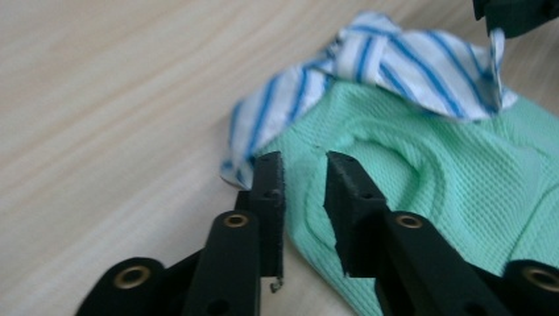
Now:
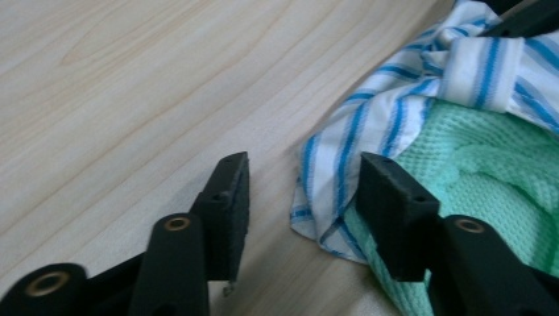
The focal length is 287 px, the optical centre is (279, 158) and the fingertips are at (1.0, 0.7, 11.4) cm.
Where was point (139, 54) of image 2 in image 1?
[114, 46]
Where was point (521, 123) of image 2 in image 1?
[388, 94]
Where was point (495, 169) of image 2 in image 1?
[379, 136]
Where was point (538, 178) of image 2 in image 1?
[407, 142]
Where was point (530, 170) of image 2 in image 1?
[401, 136]
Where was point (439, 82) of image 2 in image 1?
[333, 63]
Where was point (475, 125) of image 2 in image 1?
[359, 96]
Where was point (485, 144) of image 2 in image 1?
[370, 115]
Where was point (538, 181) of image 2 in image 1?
[407, 144]
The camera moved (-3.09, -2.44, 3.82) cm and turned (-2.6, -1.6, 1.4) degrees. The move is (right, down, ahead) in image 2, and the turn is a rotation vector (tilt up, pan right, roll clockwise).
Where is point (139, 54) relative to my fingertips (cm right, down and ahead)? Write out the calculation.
In image 1: (114, 46)
Lens distortion: small
Without the rotation = (114, 46) rotated by (2.6, 1.6, -1.4) degrees = (119, 37)
Parallax in x = 119 − 139 = -20 px
Pixels from centre = 119 − 279 = -160 px
Depth = (focal length × move right − pixels from centre × move ahead) / parallax = (287 × (-3.09) − (-160) × 3.82) / (-20) = (-886.83 − (-611.2)) / (-20) = -275.63 / (-20) = 13.8 cm
Right of the camera = (x − centre x) × depth / focal length = (139 − 279) × 13.8 / 287 = -6.7 cm
Down from the camera = (y − centre y) × depth / focal length = (54 − 158) × 13.8 / 287 = -5.0 cm
Offset = (right, down, depth) − fingertips = (-6.7, -5.0, 13.8) − (1.0, 0.7, 11.4) = (-7.7, -5.7, 2.4) cm
Between the fingers? no
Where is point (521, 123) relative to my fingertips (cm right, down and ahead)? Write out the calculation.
In image 1: (388, 94)
Lens distortion: small
Without the rotation = (388, 94) rotated by (2.6, 1.6, -1.4) degrees = (397, 77)
Parallax in x = 397 − 521 = -124 px
Pixels from centre = 397 − 279 = 118 px
Depth = (focal length × move right − pixels from centre × move ahead) / parallax = (287 × (-3.09) − 118 × 3.82) / (-124) = (-886.83 − 450.76) / (-124) = -1337.59 / (-124) = 10.8 cm
Right of the camera = (x − centre x) × depth / focal length = (521 − 279) × 10.8 / 287 = 9.1 cm
Down from the camera = (y − centre y) × depth / focal length = (123 − 158) × 10.8 / 287 = -1.3 cm
Offset = (right, down, depth) − fingertips = (9.1, -1.3, 10.8) − (1.0, 0.7, 11.4) = (8.1, -2.0, -0.6) cm
Between the fingers? no
